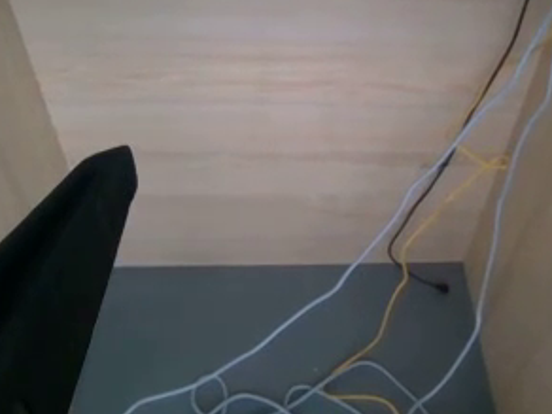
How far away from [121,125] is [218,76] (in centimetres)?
18.9

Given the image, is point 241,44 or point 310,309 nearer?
point 241,44

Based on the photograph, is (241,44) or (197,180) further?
(197,180)

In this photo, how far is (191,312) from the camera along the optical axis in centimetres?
125.6

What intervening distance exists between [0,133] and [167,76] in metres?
0.241

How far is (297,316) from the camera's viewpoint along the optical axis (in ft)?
4.063

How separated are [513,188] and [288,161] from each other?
383 millimetres

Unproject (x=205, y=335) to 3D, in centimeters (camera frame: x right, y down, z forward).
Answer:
(-12.9, 24.6, 122.7)

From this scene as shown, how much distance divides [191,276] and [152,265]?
8.7cm

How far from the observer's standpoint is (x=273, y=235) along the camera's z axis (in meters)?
1.238

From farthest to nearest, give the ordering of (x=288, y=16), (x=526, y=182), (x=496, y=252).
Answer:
(x=496, y=252) > (x=526, y=182) > (x=288, y=16)

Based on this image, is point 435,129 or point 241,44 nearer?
point 241,44

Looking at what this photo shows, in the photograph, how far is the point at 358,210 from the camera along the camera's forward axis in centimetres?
118.0

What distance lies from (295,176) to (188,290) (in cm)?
34.7

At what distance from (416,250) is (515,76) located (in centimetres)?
45.9

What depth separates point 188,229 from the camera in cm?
123.0

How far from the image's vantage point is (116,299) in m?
1.287

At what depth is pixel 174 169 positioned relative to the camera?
110.3cm

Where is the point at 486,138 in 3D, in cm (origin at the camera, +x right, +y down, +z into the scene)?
(35.7, -11.3, 102.4)

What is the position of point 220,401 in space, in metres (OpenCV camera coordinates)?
(-0.094, 0.349, 1.151)

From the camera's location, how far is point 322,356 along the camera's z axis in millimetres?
1191

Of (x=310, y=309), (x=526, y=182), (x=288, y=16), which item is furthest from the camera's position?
(x=310, y=309)

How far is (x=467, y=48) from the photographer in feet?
2.953
